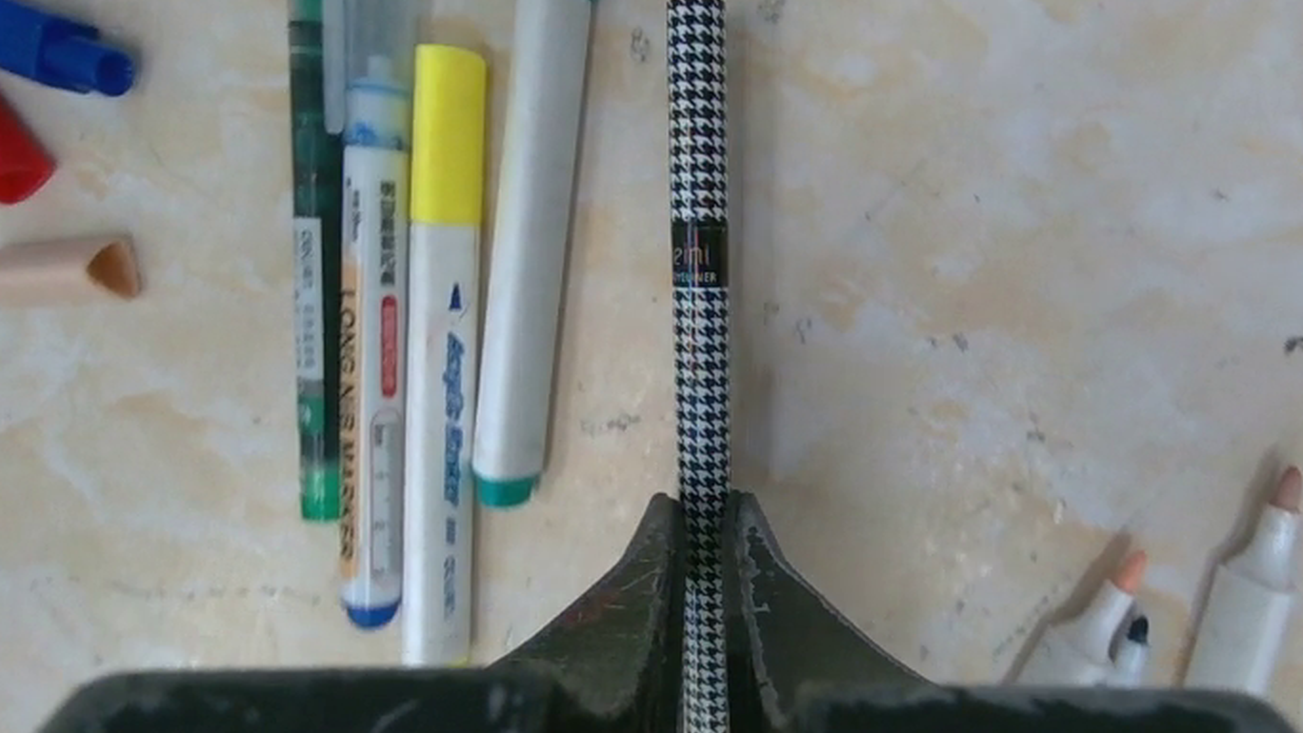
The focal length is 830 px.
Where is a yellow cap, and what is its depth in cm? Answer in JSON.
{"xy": [450, 69], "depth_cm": 14.2}
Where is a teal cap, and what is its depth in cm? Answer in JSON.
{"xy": [500, 494], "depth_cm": 15.2}
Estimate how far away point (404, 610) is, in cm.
15.9
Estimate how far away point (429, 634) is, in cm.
15.9
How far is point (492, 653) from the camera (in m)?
0.170
